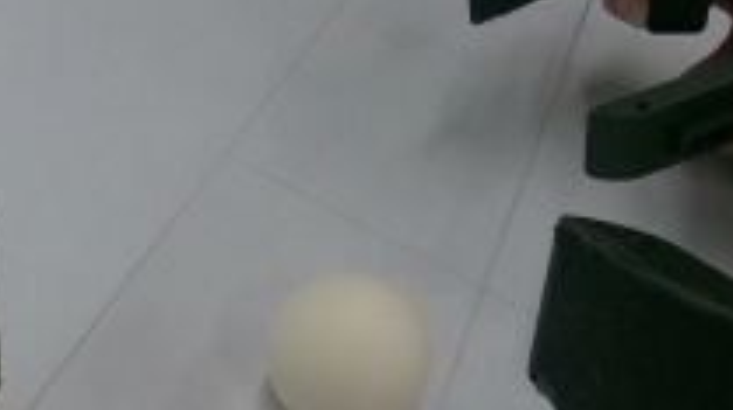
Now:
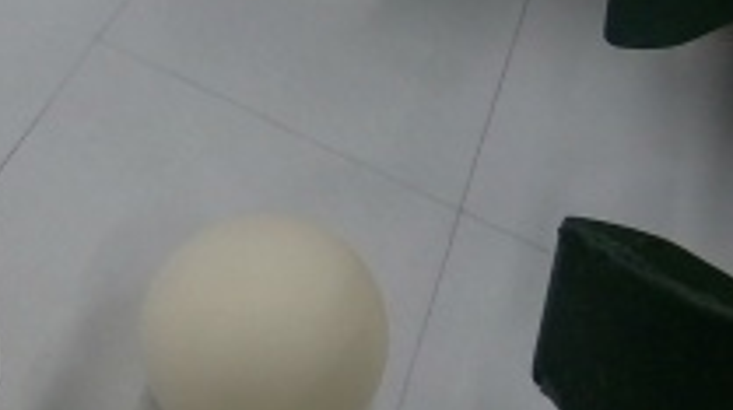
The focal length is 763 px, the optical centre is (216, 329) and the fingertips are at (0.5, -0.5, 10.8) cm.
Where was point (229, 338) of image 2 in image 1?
[331, 344]
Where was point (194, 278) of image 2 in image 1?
[305, 307]
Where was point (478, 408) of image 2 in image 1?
out of view
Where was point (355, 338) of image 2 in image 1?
[412, 351]
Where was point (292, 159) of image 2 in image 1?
[362, 245]
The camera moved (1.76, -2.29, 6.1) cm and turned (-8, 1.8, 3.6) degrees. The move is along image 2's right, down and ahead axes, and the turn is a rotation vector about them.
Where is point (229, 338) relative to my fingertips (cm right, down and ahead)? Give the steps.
In image 1: (331, 344)
Lens distortion: small
With the camera's turn undone = (331, 344) rotated by (8, -1.8, -3.6) degrees = (305, 231)
Parallax in y = 231 - 338 = -107 px
Pixels from centre = 231 - 329 = -98 px
Depth = (focal length * move down - pixels from centre * move ahead) / parallax = (763 * (-2.29) - (-98) * 6.1) / (-107) = (-1747.27 - (-597.8)) / (-107) = -1149.47 / (-107) = 10.7 cm
Right of the camera = (x - centre x) * depth / focal length = (229 - 216) * 10.7 / 763 = 0.2 cm
Down from the camera = (y - centre y) * depth / focal length = (338 - 329) * 10.7 / 763 = 0.1 cm
Offset = (right, down, depth) - fingertips = (0.2, 0.1, 10.7) - (0.5, -0.5, 10.8) = (-0.3, 0.6, -0.1) cm
Between the fingers? yes
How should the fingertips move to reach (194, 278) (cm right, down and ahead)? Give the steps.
In image 1: (305, 307)
Lens distortion: small
With the camera's turn undone = (305, 307) rotated by (8, -1.8, -3.6) degrees = (277, 195)
Parallax in x = 277 - 194 = 83 px
Pixels from centre = 277 - 216 = 61 px
Depth = (focal length * move right - pixels from centre * move ahead) / parallax = (763 * 1.76 - 61 * 6.1) / 83 = (1342.88 - 372.1) / 83 = 970.78 / 83 = 11.7 cm
Right of the camera = (x - centre x) * depth / focal length = (194 - 216) * 11.7 / 763 = -0.3 cm
Down from the camera = (y - centre y) * depth / focal length = (278 - 329) * 11.7 / 763 = -0.8 cm
Offset = (right, down, depth) - fingertips = (-0.3, -0.8, 11.7) - (0.5, -0.5, 10.8) = (-0.8, -0.3, 0.9) cm
Between the fingers? maybe
